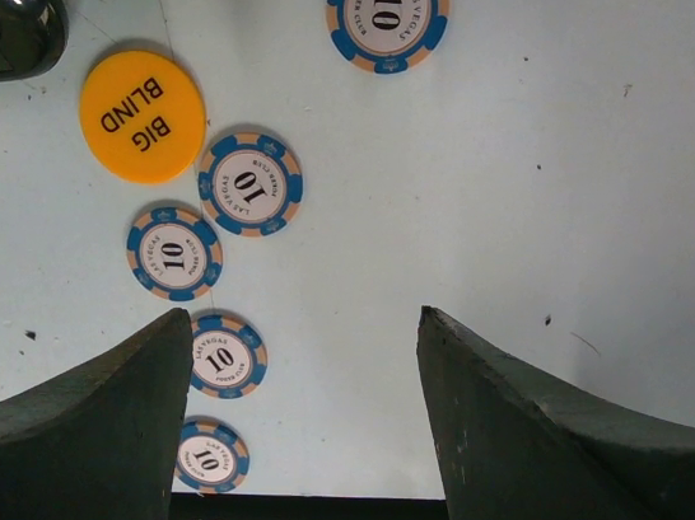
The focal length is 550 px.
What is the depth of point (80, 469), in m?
0.076
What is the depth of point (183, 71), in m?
0.196
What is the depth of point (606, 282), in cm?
20.1
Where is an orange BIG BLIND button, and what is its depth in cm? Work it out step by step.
Pixel: (141, 104)
Edge pixels: (94, 68), (190, 164)
Size in the image = sqrt((190 - 94)**2 + (164 - 68)**2) = 136 px
Actual size ~ 4.9 cm
Distance from the camera = focal length * actual size / size in the image = 550 * 4.9 / 136 = 19.8 cm
